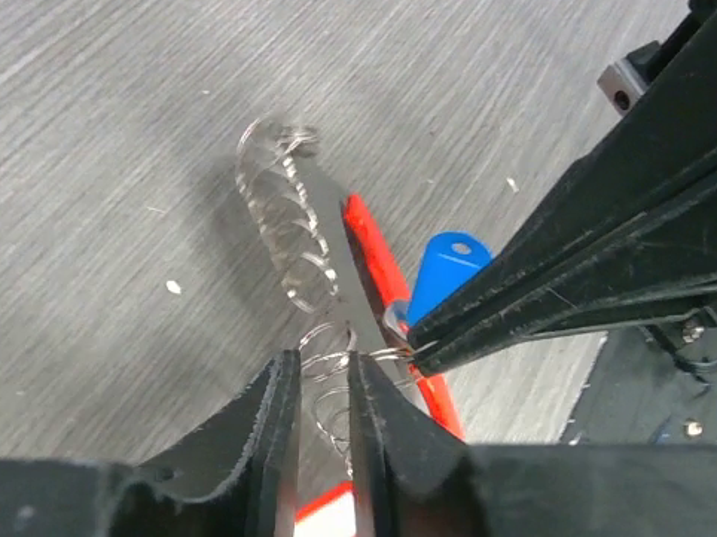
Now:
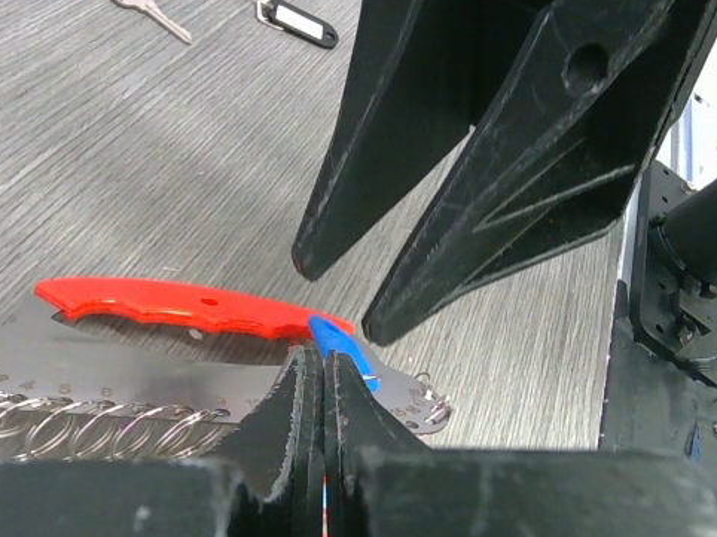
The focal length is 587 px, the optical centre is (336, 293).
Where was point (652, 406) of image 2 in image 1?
[631, 395]
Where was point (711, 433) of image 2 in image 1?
[681, 430]
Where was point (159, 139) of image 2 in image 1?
[163, 43]
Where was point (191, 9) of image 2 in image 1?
out of view
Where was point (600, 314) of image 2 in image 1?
hidden
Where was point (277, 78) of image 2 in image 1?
out of view
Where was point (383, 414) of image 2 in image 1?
on the gripper
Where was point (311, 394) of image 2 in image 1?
on the gripper
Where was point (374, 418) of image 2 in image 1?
on the gripper
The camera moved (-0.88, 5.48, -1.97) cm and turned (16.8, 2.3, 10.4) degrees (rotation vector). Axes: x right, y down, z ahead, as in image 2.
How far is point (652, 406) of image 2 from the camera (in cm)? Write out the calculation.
Match in image 1: (631, 395)
Lens distortion: small
Corrected for the turn = (631, 395) rotated by (-16.8, -2.3, -10.4) degrees = (656, 523)
Shift in y = 523 - 406 = 117 px
Pixels from centre = 523 - 293 = 230 px
Depth = (focal length * move down - pixels from centre * move ahead) / shift = (587 * 5.48 - 230 * (-1.97)) / 117 = (3216.76 - (-453.1)) / 117 = 3669.86 / 117 = 31.4 cm
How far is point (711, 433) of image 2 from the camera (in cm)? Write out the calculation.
Match in image 1: (681, 430)
Lens distortion: small
Corrected for the turn = (681, 430) rotated by (-16.8, -2.3, -10.4) degrees = (720, 552)
Shift in y = 552 - 433 = 119 px
Pixels from centre = 552 - 293 = 259 px
Depth = (focal length * move down - pixels from centre * move ahead) / shift = (587 * 5.48 - 259 * (-1.97)) / 119 = (3216.76 - (-510.23)) / 119 = 3726.99 / 119 = 31.3 cm
